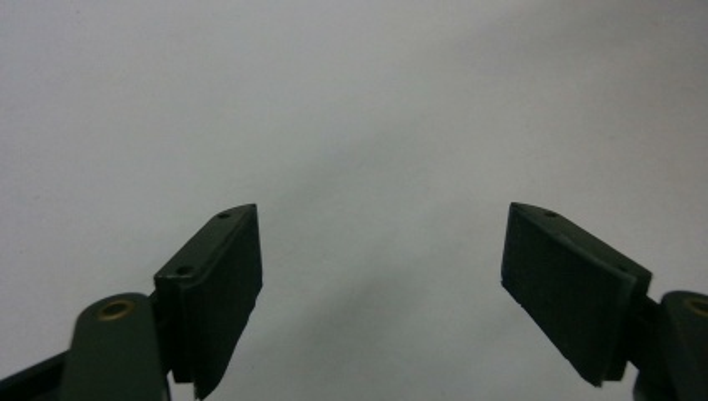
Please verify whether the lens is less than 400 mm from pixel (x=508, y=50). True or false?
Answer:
true
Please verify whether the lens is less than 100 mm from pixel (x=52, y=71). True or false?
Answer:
false
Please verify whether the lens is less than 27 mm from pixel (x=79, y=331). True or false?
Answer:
false
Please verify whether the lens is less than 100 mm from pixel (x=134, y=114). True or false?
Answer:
false
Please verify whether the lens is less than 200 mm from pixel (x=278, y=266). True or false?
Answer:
true
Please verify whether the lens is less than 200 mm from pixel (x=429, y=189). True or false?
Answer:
true
